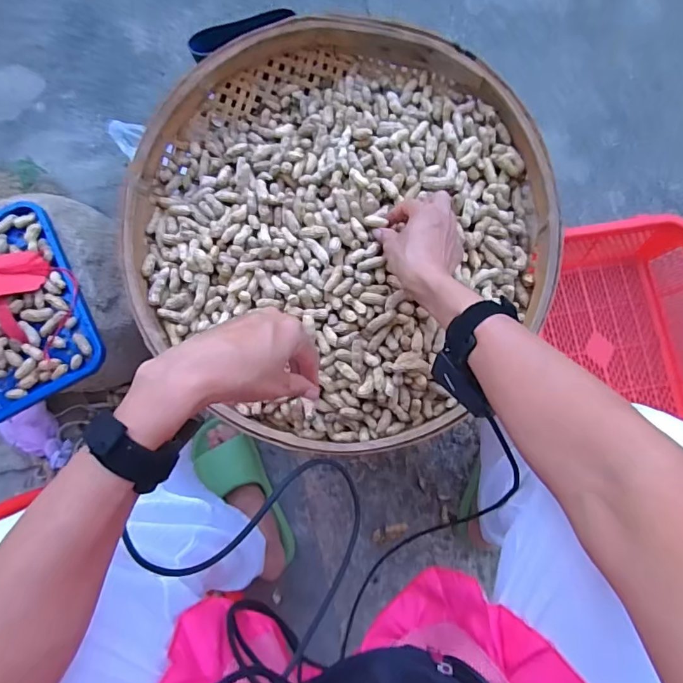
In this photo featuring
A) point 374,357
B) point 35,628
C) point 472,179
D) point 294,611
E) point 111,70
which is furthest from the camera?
point 111,70

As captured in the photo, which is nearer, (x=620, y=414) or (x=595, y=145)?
(x=620, y=414)

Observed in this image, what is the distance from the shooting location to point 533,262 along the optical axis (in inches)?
24.50

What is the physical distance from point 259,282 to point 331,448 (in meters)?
0.208

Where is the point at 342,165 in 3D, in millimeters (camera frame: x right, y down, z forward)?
(1, -217, 601)

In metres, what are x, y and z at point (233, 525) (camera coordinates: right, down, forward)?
(-0.134, 0.230, 0.605)

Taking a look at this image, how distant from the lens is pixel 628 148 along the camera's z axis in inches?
41.40

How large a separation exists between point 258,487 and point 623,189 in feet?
3.049

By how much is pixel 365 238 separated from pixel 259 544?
1.412ft

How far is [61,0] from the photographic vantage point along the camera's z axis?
1101 millimetres

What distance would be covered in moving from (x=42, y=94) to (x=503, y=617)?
1.221 m

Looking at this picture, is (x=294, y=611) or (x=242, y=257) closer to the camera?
(x=242, y=257)

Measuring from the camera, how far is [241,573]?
2.044ft

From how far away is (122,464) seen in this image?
0.287 meters

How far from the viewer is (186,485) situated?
621 mm

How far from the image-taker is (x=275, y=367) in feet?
1.119

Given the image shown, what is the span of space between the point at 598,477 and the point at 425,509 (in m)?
0.540

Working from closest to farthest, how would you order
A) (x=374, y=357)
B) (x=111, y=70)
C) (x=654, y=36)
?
(x=374, y=357), (x=111, y=70), (x=654, y=36)

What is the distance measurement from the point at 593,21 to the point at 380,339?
110.1 cm

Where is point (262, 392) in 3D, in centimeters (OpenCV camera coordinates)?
(-5.5, 3.6, 33.8)

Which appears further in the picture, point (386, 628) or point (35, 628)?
point (386, 628)

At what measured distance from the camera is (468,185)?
609mm

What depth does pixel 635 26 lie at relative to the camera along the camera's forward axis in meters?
1.164
